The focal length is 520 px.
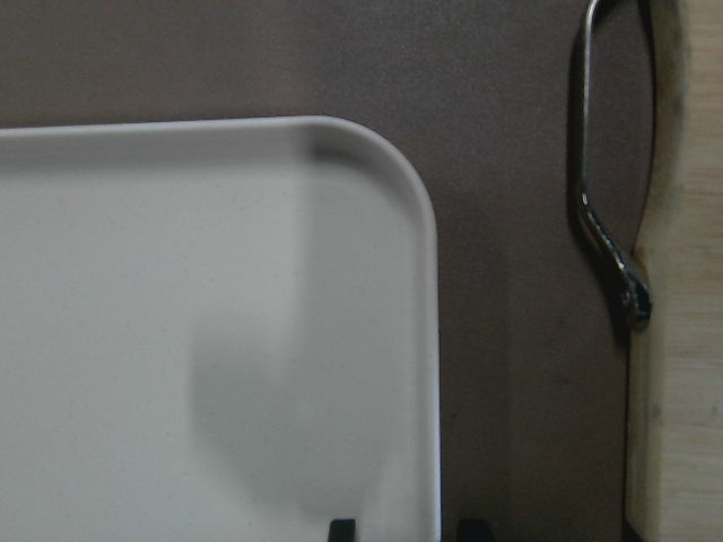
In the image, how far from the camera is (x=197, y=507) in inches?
6.17

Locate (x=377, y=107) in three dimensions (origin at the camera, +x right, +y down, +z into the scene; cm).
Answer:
(0.4, -4.7, 15.1)

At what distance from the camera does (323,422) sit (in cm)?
15.3

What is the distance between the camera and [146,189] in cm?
15.8

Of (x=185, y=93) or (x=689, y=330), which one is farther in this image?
(x=185, y=93)

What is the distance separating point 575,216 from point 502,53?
0.050 meters

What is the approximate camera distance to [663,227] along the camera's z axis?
0.134 metres

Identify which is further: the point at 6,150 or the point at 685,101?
the point at 6,150

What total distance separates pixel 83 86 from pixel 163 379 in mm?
94

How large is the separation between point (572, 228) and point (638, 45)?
0.176 feet

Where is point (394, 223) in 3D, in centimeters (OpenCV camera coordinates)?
(0.9, -1.3, 15.2)

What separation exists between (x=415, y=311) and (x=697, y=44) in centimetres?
9.9

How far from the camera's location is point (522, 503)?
148 mm

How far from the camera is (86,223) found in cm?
16.0

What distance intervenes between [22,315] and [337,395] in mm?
101

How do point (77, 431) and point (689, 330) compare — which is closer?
point (689, 330)

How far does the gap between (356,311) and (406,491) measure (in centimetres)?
5.4

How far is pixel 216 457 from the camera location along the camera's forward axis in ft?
0.513

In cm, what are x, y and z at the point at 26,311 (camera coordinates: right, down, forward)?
(-10.4, 1.3, 16.1)

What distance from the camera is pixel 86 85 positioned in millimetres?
161

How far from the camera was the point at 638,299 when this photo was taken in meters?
0.135
